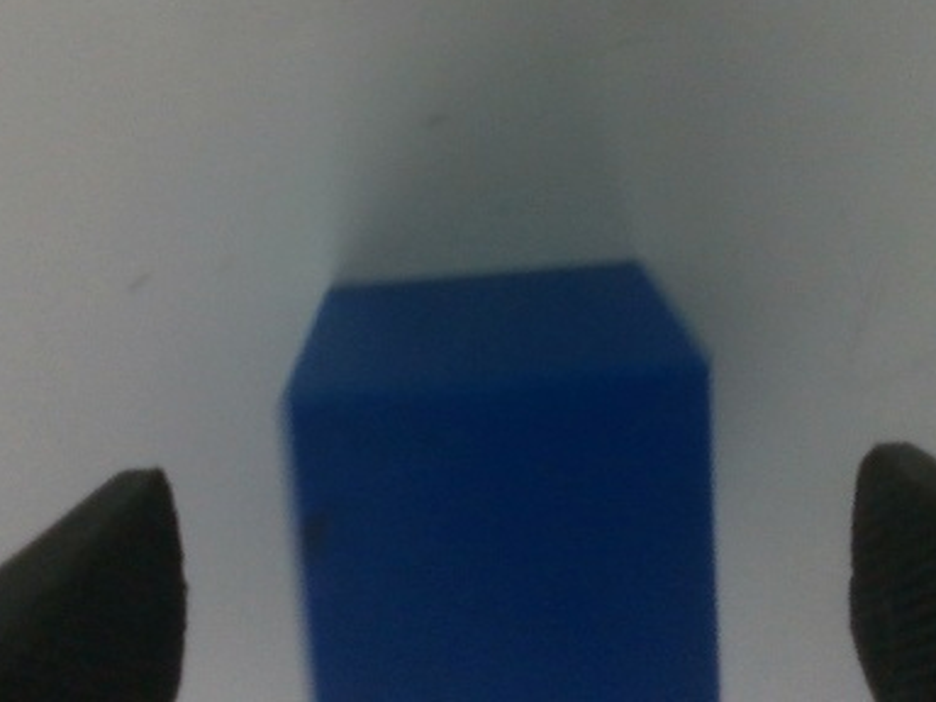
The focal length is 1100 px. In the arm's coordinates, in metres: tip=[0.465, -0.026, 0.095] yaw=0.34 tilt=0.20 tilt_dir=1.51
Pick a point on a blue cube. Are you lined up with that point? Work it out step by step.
Blue cube: at (578, 461)
Where the gripper would land: (503, 463)
Gap right in the picture: about 0.009 m
Gap up in the picture: about 0.000 m
Picture right, in the arm's axes = (cos(yaw), sin(yaw)) = (cos(0.34), sin(0.34)) = (0.943, 0.333)
Picture up, in the arm's axes = (-sin(yaw), cos(yaw)) = (-0.333, 0.943)
Move = gap right * picture right + gap up * picture up = 0.009 * (0.943, 0.333) + 0.000 * (-0.333, 0.943) = (0.008, 0.003) m
Goal = tip + move = (0.465, -0.026) + (0.008, 0.003) = (0.473, -0.023) m
Distance to move = sqrt(0.008^2 + 0.003^2) = 0.009 m
Lined up (within 0.02 m)? 0.009 < 0.02, so yes
